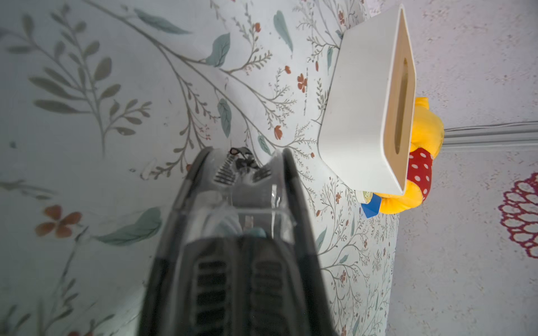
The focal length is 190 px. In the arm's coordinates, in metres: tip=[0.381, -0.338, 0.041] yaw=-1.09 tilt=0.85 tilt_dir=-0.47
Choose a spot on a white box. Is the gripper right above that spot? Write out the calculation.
White box: at (365, 133)
Where the gripper would land: (221, 251)
Gap right in the image ≈ 0.127 m
Gap up in the image ≈ 0.077 m
Image right, in the arm's axes = (cos(yaw), sin(yaw)) = (cos(-1.09), sin(-1.09)) = (0.462, -0.887)
Image up, in the arm's axes = (-sin(yaw), cos(yaw)) = (0.887, 0.462)
Move = gap right · image right + gap up · image up = 0.127 · (0.462, -0.887) + 0.077 · (0.887, 0.462) = (0.127, -0.077) m
New position = tip + move = (0.381, -0.338) + (0.127, -0.077) = (0.508, -0.415) m
Distance to move = √(0.127² + (-0.077)²) = 0.149 m
Lined up (within 0.02 m)? 0.149 ≥ 0.02, so no
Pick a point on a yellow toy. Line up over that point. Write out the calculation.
Yellow toy: at (428, 128)
Where the gripper would land: (221, 251)
Gap right in the image ≈ 0.367 m
Gap up in the image ≈ 0.104 m
Image right, in the arm's axes = (cos(yaw), sin(yaw)) = (cos(-1.09), sin(-1.09)) = (0.462, -0.887)
Image up, in the arm's axes = (-sin(yaw), cos(yaw)) = (0.887, 0.462)
Move = gap right · image right + gap up · image up = 0.367 · (0.462, -0.887) + 0.104 · (0.887, 0.462) = (0.262, -0.277) m
New position = tip + move = (0.381, -0.338) + (0.262, -0.277) = (0.643, -0.615) m
Distance to move = √(0.262² + (-0.277)²) = 0.381 m
Lined up before the move (within 0.02 m)? 0.381 ≥ 0.02, so no
